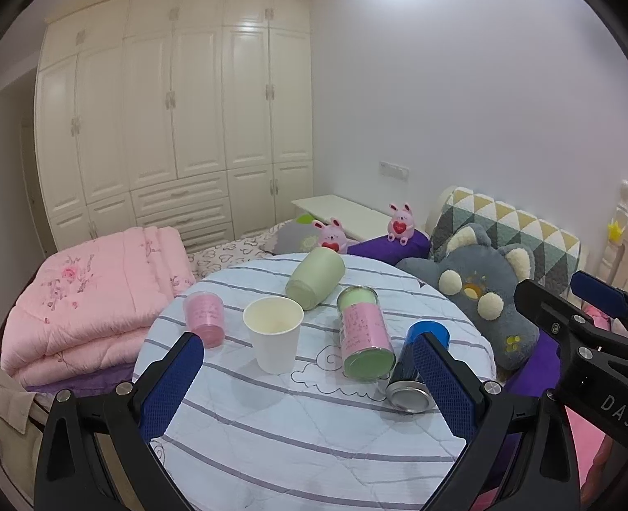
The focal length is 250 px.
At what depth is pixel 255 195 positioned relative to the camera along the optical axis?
2.045 meters

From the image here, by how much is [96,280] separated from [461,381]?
114.4 cm

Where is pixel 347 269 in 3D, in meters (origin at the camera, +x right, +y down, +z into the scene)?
(0.072, 0.029, 0.540)

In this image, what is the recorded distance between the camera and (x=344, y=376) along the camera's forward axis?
30.3 cm

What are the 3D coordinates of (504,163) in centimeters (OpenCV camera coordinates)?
(84.3, -40.8, 83.1)

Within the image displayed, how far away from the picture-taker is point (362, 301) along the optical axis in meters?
0.353

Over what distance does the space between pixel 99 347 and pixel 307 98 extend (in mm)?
2229

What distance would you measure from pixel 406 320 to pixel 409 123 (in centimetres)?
124.6

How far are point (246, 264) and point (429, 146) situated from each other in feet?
3.774

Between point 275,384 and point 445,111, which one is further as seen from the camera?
point 445,111

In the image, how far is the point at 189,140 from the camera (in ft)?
5.144

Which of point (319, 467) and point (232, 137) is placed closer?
point (319, 467)

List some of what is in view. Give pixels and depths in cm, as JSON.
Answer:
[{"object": "small pink cup", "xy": [205, 317], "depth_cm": 32.7}, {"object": "pale green cup", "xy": [316, 278], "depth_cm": 41.6}, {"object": "striped round table", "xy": [296, 443], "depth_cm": 21.7}]

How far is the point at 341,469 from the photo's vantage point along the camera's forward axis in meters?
0.187

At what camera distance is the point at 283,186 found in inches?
84.50

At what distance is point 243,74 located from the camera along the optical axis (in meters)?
1.539

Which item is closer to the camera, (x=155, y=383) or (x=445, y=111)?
(x=155, y=383)

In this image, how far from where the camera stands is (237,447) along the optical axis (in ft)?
0.673
